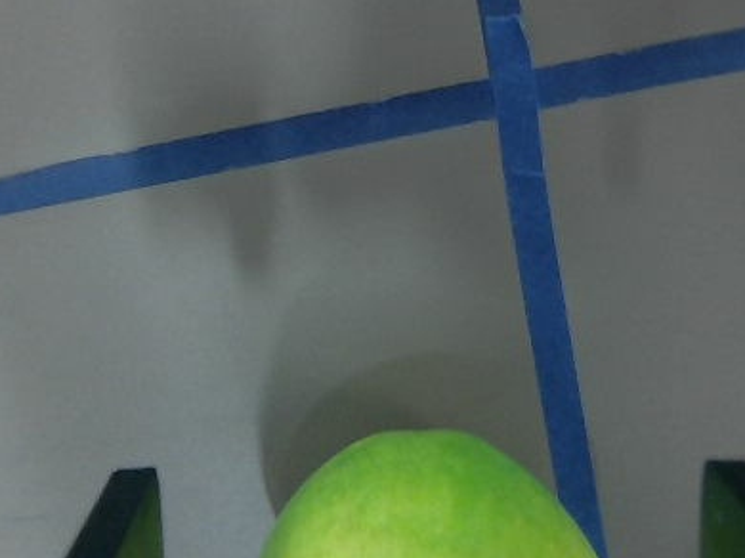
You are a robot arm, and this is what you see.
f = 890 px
The gripper's remaining advance to be level with the green apple near (421, 524) is 1.7 cm.
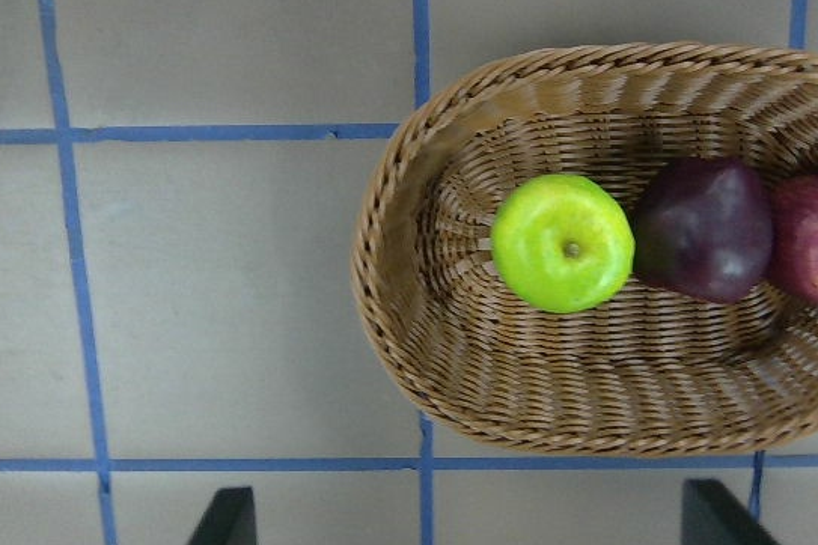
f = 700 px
The gripper's remaining advance to be level with the green apple near (562, 240) is 23.1 cm.
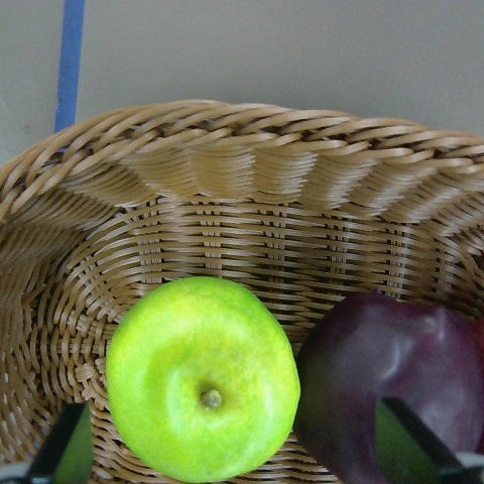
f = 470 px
The gripper's remaining advance to be level with the green apple near (204, 377) is 1.4 cm.
